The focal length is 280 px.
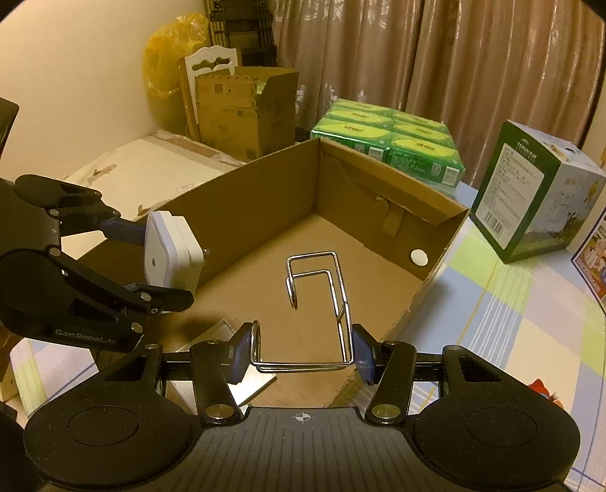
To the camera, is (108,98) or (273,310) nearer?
(273,310)

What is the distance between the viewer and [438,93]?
1057 mm

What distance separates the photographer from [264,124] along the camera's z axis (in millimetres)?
1039

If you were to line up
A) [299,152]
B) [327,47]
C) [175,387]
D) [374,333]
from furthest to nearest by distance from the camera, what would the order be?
[327,47] > [299,152] > [374,333] > [175,387]

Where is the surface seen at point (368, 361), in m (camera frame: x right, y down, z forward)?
(0.025, 0.038, 0.101)

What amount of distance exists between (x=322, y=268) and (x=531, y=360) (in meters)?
0.320

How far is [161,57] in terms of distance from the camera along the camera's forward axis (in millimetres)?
975

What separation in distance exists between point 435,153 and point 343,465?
0.486m

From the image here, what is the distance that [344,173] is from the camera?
0.348 metres

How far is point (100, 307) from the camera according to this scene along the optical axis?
0.369ft

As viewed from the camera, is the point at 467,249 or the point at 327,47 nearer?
the point at 467,249

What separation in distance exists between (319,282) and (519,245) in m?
0.328

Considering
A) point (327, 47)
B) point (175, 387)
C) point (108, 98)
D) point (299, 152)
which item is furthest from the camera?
point (327, 47)

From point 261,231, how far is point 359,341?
10.75 inches

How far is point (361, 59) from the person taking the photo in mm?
1201

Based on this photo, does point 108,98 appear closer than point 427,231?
No

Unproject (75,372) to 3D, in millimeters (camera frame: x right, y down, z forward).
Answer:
(-264, 129, 233)

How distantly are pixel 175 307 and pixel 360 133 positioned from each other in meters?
0.409

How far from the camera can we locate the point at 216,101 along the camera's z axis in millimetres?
1044

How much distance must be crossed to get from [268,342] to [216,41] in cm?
164.2

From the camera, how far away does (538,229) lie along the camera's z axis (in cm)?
33.5

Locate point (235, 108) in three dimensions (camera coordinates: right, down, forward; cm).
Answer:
(-26.9, -62.1, 100.5)

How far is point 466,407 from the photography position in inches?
2.03
